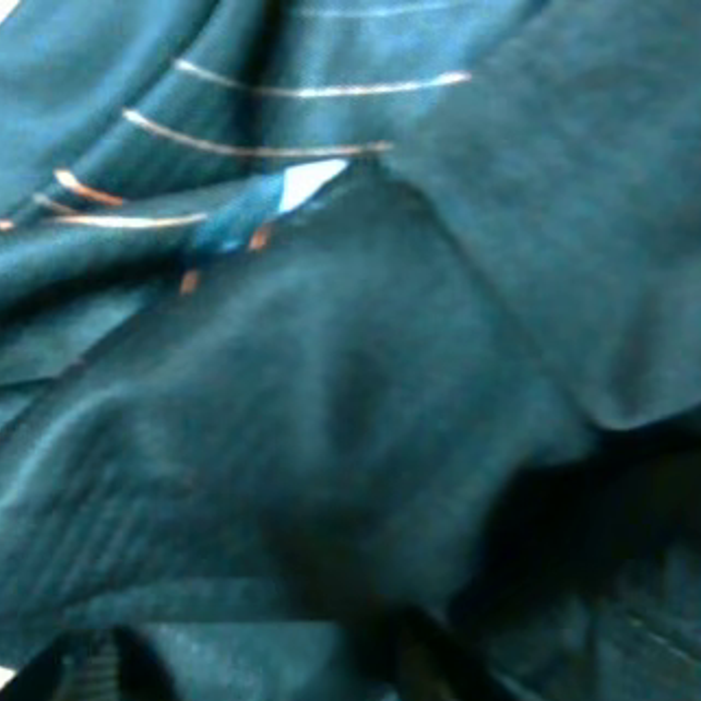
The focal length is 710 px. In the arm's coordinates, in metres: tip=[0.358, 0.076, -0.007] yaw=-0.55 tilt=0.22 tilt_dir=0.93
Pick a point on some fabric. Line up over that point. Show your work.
Fabric: pixel (531, 391)
Going straight down, the gripper lands at: (255, 633)
Offset right in the picture ≈ 0.037 m
Offset up in the picture ≈ 0.033 m
Picture right, in the arm's axes = (cos(yaw), sin(yaw)) = (cos(-0.55), sin(-0.55)) = (0.853, -0.523)
Picture up, in the arm's axes = (-sin(yaw), cos(yaw)) = (0.523, 0.853)
Move = offset right * picture right + offset up * picture up = 0.037 * (0.853, -0.523) + 0.033 * (0.523, 0.853) = (0.049, 0.009) m
Goal = tip + move = (0.358, 0.076) + (0.049, 0.009) = (0.407, 0.085) m
Length of the move = sqrt(0.049^2 + 0.009^2) = 0.050 m
Lined up before the move (within 0.02 m)? 0.050 >= 0.02, so no
